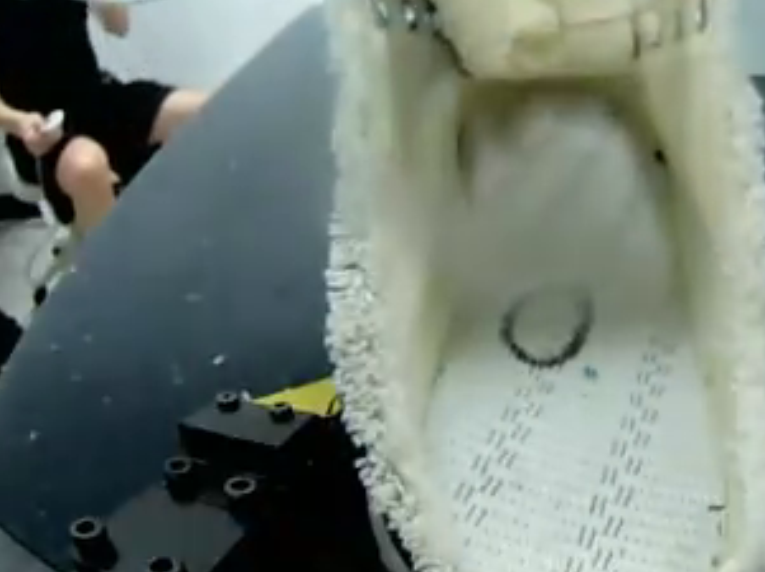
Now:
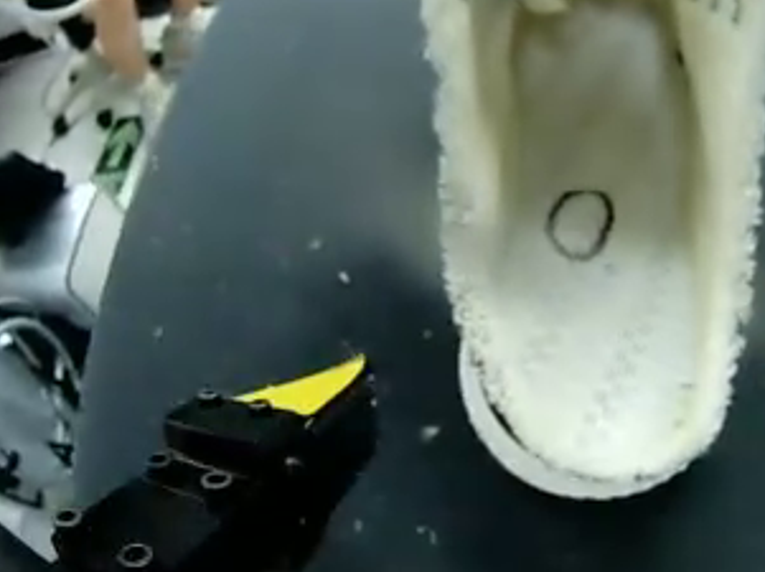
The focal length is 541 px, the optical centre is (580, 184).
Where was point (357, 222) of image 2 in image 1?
[274, 336]
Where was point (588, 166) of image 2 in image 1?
[556, 265]
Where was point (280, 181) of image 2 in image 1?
[198, 293]
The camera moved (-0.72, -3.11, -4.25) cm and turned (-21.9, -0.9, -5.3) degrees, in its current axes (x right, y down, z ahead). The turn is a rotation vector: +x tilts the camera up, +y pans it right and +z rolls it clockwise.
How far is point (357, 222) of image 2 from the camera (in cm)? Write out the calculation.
In image 1: (274, 336)
Lens distortion: too large to triangulate
Depth ≈ 18.4 cm
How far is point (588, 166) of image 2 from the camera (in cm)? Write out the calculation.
In image 1: (556, 265)
Lens distortion: small
With the camera's turn undone = (556, 265) rotated by (21.9, 0.9, 5.3) degrees = (567, 53)
Disparity in y = 53 − 166 = -113 px
Pixels from centre = 53 − 184 = -131 px
Depth = (focal length × move down − pixels from centre × move ahead) ÷ disparity = (541 × (-3.11) − (-131) × (-4.25)) ÷ (-113) = (-1682.51 − 556.75) ÷ (-113) = -2239.26 ÷ (-113) = 19.8 cm
